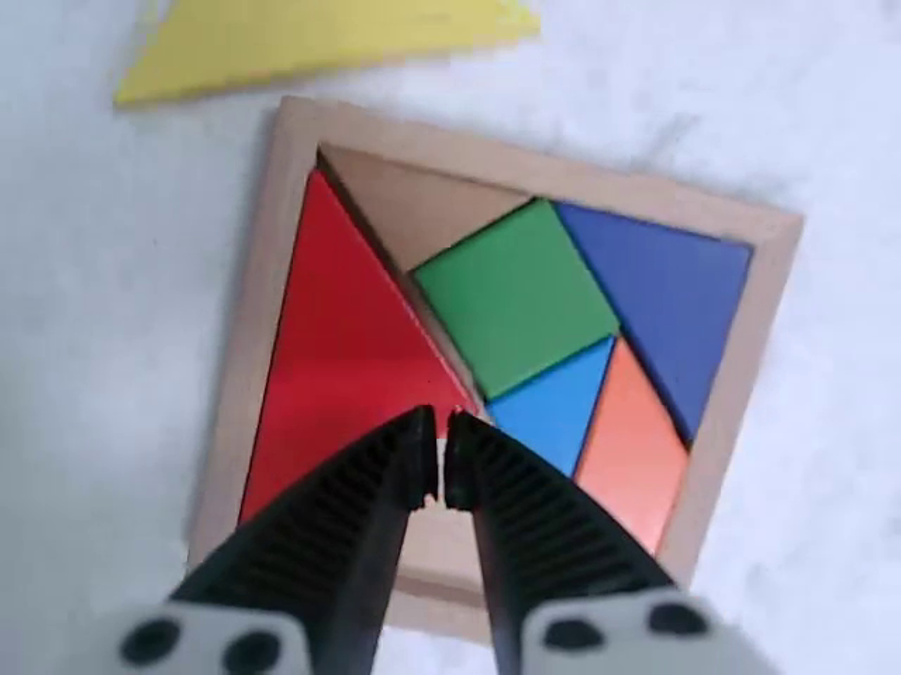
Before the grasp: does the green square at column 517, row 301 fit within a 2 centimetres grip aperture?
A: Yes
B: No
B
